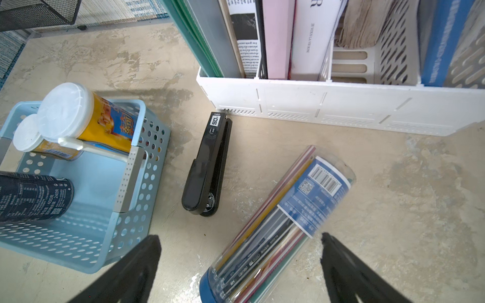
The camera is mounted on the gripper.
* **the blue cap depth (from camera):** 18 cm
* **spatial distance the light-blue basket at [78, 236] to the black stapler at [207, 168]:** 26 cm
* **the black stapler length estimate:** 14 cm
